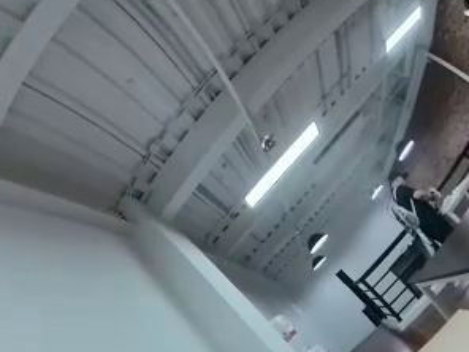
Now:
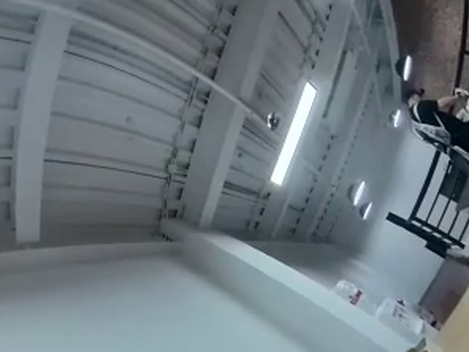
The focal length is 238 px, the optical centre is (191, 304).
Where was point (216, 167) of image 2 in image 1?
[196, 165]
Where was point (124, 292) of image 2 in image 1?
[54, 254]
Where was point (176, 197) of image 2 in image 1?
[147, 180]
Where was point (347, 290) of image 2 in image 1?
[283, 326]
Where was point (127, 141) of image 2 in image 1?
[119, 103]
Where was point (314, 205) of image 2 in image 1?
[274, 241]
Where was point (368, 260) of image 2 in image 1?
[305, 308]
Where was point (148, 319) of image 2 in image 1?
[69, 291]
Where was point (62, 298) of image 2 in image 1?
out of view
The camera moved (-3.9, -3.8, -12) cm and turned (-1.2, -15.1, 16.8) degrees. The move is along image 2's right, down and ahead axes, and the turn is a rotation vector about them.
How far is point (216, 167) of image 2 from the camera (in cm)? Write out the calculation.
Same point in image 1: (196, 165)
Lens distortion: too large to triangulate
Depth ~ 168.9 cm
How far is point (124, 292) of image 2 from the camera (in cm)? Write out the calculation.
Same point in image 1: (54, 254)
Lens distortion: too large to triangulate
Depth ~ 130.0 cm
